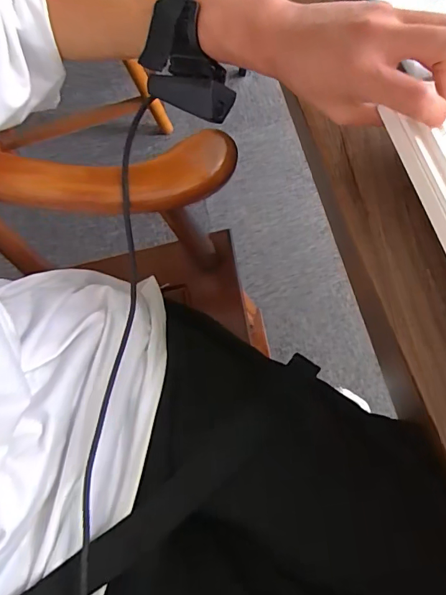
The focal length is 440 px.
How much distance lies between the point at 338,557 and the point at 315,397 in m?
0.130

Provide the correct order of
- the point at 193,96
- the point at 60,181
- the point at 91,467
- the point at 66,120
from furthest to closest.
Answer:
the point at 66,120 → the point at 91,467 → the point at 60,181 → the point at 193,96

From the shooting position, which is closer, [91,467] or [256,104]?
[91,467]

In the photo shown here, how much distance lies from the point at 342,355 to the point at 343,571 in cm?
61.4

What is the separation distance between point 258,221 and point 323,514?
77.7 cm

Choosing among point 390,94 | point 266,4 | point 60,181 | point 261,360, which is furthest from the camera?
point 261,360

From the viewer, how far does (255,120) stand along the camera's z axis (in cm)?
118.4

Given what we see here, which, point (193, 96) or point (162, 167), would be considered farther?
point (162, 167)

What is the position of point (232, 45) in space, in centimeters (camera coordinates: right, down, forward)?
(0.6, -17.4, 27.6)

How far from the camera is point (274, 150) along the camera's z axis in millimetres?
1138

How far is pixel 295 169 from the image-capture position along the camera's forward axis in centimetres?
111.5

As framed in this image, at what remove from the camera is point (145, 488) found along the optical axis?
427 mm

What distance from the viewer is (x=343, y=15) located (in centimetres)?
23.6

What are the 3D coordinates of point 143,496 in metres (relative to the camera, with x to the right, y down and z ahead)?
(-0.063, 0.163, 0.425)

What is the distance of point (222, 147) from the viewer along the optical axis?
406mm

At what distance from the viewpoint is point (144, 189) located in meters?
0.396

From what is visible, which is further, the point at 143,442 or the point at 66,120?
the point at 66,120

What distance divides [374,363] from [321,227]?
34.0 centimetres

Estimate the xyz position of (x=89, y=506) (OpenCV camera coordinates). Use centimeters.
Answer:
(-10.4, 16.4, 42.0)

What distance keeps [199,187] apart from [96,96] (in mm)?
1086

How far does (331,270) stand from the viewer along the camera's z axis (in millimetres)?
1033

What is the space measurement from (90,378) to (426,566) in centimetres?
33.7

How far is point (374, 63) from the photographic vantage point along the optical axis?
0.221m
